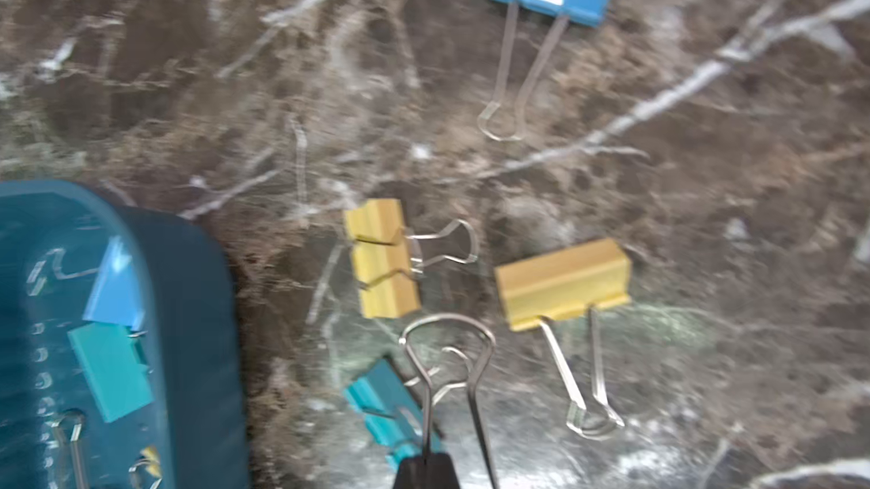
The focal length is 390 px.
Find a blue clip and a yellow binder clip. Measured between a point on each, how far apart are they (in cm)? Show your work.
Blue clip: at (377, 395), depth ≈ 17.6 cm
Yellow binder clip: at (569, 282), depth ≈ 15.7 cm
Gap across the image ≈ 9.4 cm
Depth gap = 17.6 − 15.7 = 1.9 cm
Straight-line distance = √(gap across the image² + depth gap²) = √(9.4² + 1.9²) = 9.6 cm
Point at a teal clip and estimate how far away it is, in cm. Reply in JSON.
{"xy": [101, 342], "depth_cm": 21.4}
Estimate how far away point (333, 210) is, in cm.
19.8
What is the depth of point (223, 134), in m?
0.21
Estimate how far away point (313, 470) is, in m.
0.21
